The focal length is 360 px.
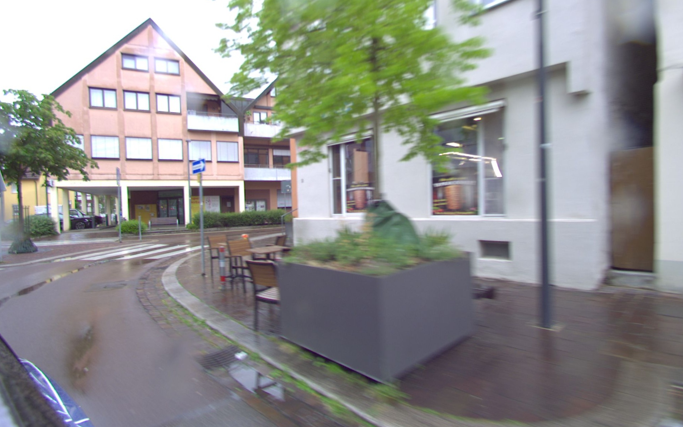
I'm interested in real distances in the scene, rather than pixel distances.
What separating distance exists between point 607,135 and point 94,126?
91.4ft

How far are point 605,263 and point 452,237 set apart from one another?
11.2 ft

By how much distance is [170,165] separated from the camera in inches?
1011

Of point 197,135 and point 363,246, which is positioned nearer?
point 363,246

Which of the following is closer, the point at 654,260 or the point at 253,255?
the point at 654,260

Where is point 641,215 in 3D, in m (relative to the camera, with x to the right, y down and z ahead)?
(4.49, 0.03, 5.42)

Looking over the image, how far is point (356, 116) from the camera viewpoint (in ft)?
9.73

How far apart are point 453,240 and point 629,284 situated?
12.1 feet

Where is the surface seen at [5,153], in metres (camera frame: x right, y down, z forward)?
(-12.38, -2.17, 12.93)

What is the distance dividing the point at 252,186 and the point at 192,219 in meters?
6.96

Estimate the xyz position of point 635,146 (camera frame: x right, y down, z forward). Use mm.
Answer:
(4385, -971, 5391)

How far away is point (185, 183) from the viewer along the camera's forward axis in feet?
85.8

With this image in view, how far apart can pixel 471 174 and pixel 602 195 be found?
6.55ft

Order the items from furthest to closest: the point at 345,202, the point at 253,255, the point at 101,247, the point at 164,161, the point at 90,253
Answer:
the point at 164,161, the point at 101,247, the point at 90,253, the point at 345,202, the point at 253,255

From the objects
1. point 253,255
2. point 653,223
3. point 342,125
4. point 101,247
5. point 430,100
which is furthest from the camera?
point 101,247

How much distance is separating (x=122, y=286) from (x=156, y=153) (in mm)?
9205

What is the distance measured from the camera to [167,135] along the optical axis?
2559 cm

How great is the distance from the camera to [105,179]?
945 inches

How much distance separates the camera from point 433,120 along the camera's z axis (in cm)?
438

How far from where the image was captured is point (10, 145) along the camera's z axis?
14.4 meters

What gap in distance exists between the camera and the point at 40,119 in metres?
14.4

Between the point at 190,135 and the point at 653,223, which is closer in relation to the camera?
the point at 653,223

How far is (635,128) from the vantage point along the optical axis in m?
6.63
